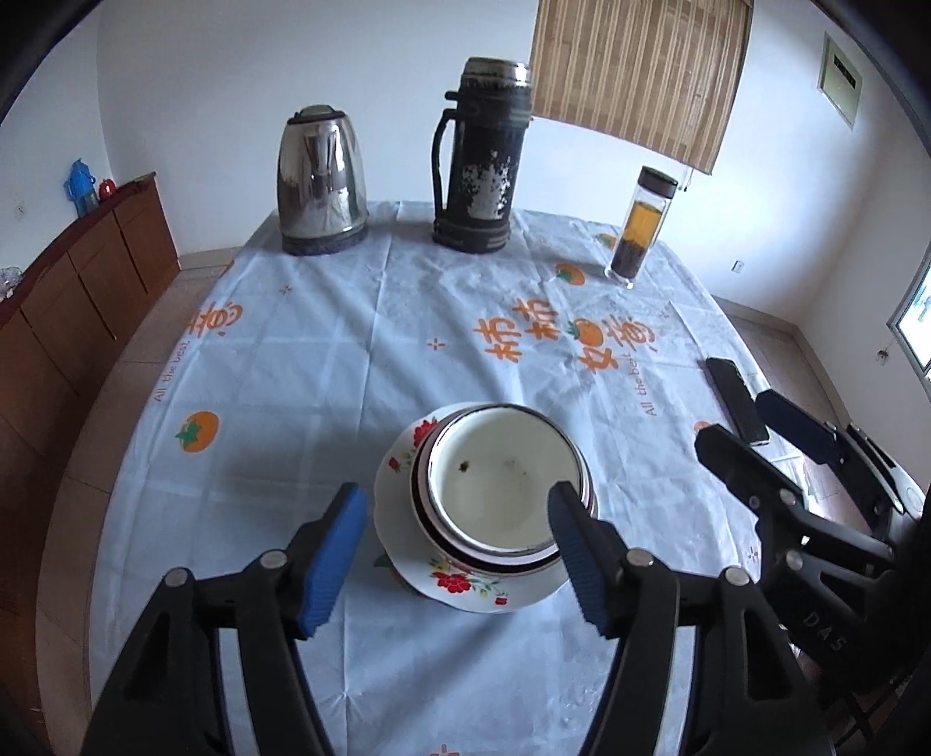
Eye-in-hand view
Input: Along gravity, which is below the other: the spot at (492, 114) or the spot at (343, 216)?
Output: Of the spot at (492, 114) and the spot at (343, 216), the spot at (343, 216) is lower.
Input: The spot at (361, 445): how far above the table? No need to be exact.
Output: The spot at (361, 445) is 0cm above the table.
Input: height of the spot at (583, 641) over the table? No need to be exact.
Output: Relative to the table, the height of the spot at (583, 641) is 0cm.
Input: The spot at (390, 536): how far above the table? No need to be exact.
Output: The spot at (390, 536) is 4cm above the table.
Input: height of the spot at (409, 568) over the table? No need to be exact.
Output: Measured up from the table, the spot at (409, 568) is at 4cm.
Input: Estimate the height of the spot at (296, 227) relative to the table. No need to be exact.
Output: The spot at (296, 227) is 5cm above the table.
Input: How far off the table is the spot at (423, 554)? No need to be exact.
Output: Relative to the table, the height of the spot at (423, 554) is 4cm.
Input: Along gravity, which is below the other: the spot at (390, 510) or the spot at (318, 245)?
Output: The one that's lower is the spot at (318, 245).
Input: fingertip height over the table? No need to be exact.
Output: The tool tip's height over the table is 17cm.
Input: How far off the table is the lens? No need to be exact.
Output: The camera is 29cm above the table.
